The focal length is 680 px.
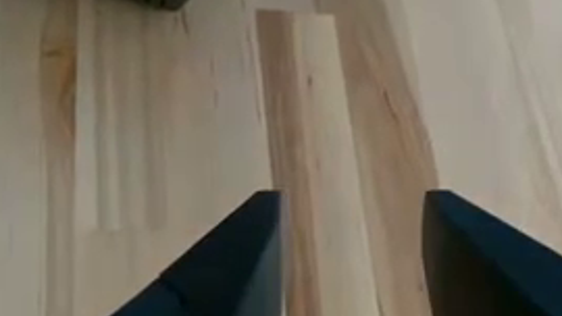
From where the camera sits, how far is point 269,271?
0.283 ft

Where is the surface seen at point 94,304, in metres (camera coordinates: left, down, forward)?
(0.075, 0.059, 0.279)

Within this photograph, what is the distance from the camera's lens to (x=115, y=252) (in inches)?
11.34

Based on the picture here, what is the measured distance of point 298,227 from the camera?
1.033 feet

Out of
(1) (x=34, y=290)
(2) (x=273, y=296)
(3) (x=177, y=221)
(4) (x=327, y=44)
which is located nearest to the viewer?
(2) (x=273, y=296)

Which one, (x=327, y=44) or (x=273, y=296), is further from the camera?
(x=327, y=44)

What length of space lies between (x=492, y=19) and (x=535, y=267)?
13.52 inches

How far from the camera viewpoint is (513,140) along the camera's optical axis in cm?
36.7

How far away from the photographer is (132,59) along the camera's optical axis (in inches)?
12.54

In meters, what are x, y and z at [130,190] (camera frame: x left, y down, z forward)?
(0.066, 0.014, 0.299)

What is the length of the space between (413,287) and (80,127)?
0.170 m

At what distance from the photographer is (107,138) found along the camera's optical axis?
0.303 metres

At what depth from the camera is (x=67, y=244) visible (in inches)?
11.17

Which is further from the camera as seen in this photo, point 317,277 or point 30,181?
point 317,277

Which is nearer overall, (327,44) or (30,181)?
(30,181)

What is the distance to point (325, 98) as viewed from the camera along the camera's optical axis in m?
0.342

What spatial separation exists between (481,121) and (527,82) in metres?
0.045

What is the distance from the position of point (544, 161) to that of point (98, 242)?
23.7 centimetres

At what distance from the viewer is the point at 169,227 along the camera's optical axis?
0.978 ft

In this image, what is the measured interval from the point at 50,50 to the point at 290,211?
0.132 meters

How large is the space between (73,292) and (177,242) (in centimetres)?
4.6

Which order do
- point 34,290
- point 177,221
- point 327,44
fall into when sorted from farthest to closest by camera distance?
point 327,44, point 177,221, point 34,290

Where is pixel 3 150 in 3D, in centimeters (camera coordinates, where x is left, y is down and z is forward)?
(11.7, -0.4, 28.8)
